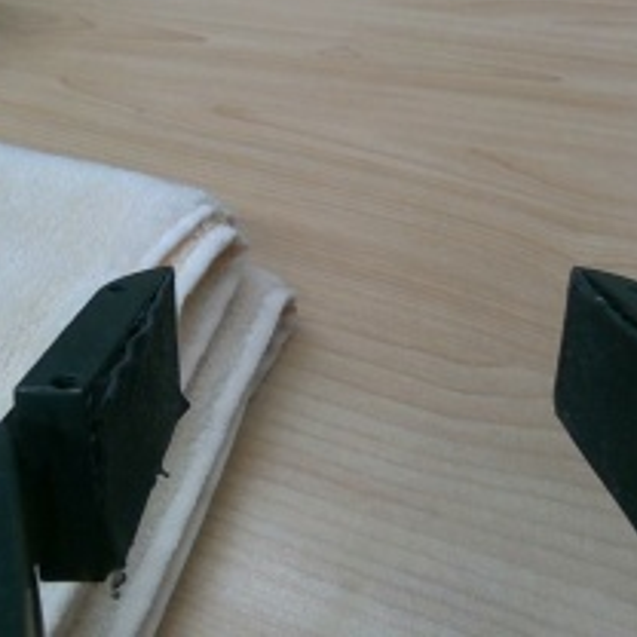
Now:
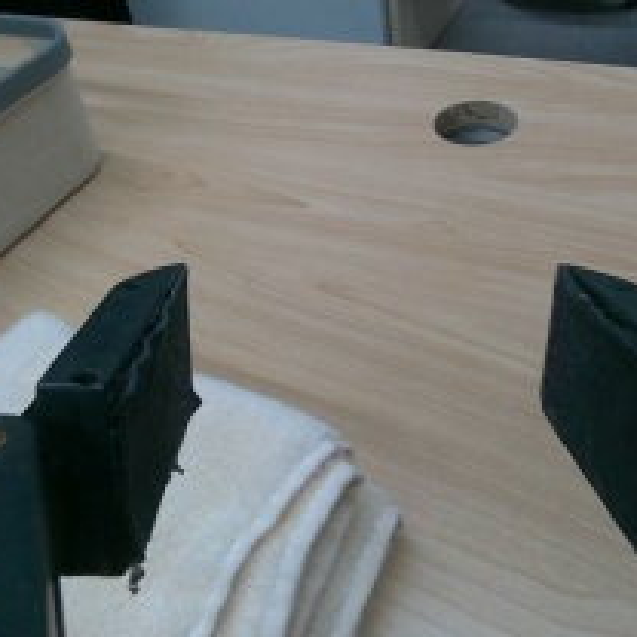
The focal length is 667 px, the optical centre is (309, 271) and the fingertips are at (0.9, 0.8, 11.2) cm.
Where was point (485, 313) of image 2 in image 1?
[390, 125]
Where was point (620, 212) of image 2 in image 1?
[529, 32]
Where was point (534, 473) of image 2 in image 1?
[435, 261]
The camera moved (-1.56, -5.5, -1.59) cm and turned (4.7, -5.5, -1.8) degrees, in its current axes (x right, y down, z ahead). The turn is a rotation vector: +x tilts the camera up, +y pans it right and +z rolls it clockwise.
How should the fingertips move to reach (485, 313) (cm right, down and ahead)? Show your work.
Match in image 1: (390, 125)
Lens distortion: small
Corrected for the turn = (390, 125) rotated by (-4.7, 5.5, 1.8) degrees = (458, 183)
Disparity in y = 183 - 313 = -130 px
Pixels from centre = 183 - 271 = -88 px
Depth = (focal length · move down - pixels from centre · move ahead) / disparity = (667 · (-5.5) - (-88) · (-1.59)) / (-130) = (-3668.5 - 139.92) / (-130) = -3808.42 / (-130) = 29.3 cm
Right of the camera = (x - centre x) · depth / focal length = (485 - 309) · 29.3 / 667 = 7.7 cm
Down from the camera = (y - centre y) · depth / focal length = (313 - 271) · 29.3 / 667 = 1.8 cm
From the fingertips = (right, down, depth) - fingertips = (7.7, 1.8, 29.3) - (0.9, 0.8, 11.2) = (6.8, 1.0, 18.1) cm
Between the fingers? no
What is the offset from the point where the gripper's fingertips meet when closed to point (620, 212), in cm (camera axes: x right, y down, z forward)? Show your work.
Match in image 1: (529, 32)
Lens distortion: small
Corrected for the turn = (529, 32) rotated by (-4.7, 5.5, 1.8) degrees = (603, 93)
Disparity in y = 93 - 212 = -119 px
Pixels from centre = 93 - 271 = -178 px
Depth = (focal length · move down - pixels from centre · move ahead) / disparity = (667 · (-5.5) - (-178) · (-1.59)) / (-119) = (-3668.5 - 283.02) / (-119) = -3951.52 / (-119) = 33.2 cm
Right of the camera = (x - centre x) · depth / focal length = (620 - 309) · 33.2 / 667 = 15.5 cm
Down from the camera = (y - centre y) · depth / focal length = (212 - 271) · 33.2 / 667 = -2.9 cm
From the fingertips = (right, down, depth) - fingertips = (15.5, -2.9, 33.2) - (0.9, 0.8, 11.2) = (14.6, -3.7, 22.0) cm
Between the fingers? no
